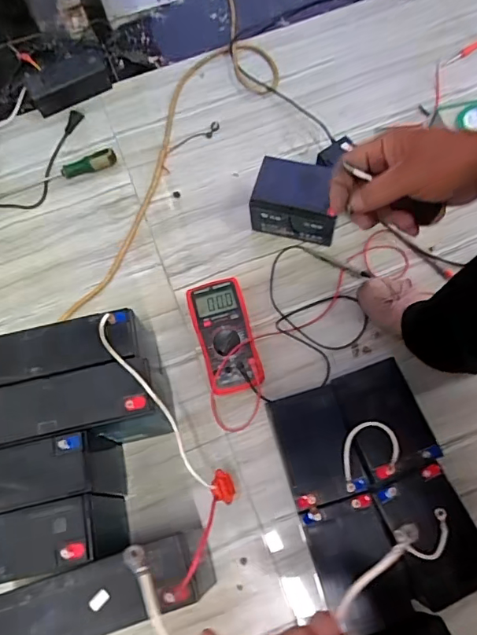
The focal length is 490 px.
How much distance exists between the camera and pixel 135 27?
1.07 metres

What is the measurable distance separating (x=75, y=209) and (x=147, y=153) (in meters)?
0.18

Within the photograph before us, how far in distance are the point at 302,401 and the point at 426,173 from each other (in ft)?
1.27

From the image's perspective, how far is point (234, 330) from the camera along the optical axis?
77.9 centimetres

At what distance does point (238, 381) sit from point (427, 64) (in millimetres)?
772

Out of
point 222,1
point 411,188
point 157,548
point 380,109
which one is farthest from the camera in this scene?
point 222,1

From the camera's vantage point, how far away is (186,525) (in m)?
0.73

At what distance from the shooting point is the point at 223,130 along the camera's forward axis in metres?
0.97

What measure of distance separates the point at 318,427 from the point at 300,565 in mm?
210

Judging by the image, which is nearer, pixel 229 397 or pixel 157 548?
pixel 157 548

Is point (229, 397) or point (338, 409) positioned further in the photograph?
point (229, 397)

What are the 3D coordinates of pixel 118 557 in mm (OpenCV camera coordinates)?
(-137, 276, 575)

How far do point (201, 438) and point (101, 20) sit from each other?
893 millimetres

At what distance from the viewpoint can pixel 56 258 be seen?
908 millimetres

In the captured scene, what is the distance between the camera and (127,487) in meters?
0.76

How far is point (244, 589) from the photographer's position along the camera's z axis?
69.7 cm

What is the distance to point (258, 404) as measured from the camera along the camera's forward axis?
2.560 feet

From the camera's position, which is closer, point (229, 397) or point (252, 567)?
point (252, 567)

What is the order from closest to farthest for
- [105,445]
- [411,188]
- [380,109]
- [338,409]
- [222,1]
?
[411,188] < [338,409] < [105,445] < [380,109] < [222,1]

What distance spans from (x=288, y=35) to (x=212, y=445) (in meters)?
0.87

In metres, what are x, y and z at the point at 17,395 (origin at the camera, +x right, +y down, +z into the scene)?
(-0.287, 0.102, 0.651)

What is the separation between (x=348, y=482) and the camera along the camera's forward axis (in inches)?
25.27

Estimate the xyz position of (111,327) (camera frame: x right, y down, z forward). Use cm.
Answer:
(-17.1, 1.3, 66.9)
